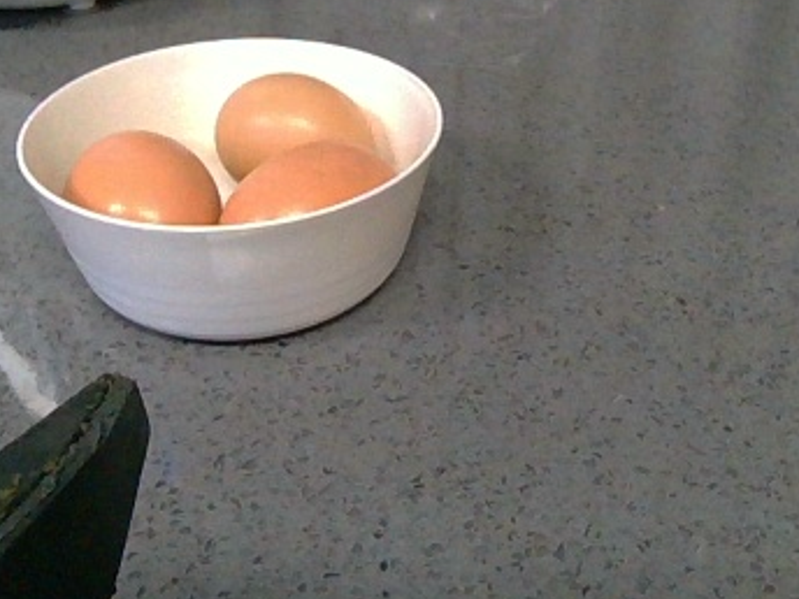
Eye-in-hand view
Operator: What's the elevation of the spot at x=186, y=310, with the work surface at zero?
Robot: approximately 17 millimetres
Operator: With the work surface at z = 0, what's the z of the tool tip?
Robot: approximately 96 millimetres
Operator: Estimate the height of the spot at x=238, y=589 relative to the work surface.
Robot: approximately 0 millimetres
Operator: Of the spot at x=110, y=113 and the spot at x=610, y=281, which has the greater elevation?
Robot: the spot at x=110, y=113
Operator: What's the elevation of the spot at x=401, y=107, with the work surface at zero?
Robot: approximately 39 millimetres
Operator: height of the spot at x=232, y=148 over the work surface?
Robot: approximately 29 millimetres
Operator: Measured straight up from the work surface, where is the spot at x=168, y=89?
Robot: approximately 38 millimetres
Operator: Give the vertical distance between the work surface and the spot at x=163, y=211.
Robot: approximately 36 millimetres
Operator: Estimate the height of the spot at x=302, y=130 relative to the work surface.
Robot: approximately 39 millimetres
